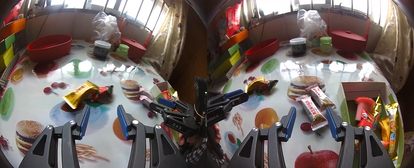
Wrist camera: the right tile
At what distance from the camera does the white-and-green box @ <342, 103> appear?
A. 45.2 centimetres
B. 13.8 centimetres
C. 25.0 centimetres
B. 13.8 centimetres
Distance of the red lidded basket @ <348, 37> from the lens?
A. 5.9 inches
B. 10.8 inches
B. 10.8 inches
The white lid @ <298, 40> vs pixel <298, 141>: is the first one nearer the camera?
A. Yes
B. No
B. No
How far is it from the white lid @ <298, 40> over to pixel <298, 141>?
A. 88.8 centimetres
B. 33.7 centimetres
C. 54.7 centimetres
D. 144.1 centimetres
B. 33.7 centimetres
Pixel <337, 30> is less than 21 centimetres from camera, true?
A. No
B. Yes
A. No
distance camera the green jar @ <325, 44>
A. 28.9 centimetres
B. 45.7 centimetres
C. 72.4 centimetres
A. 28.9 centimetres
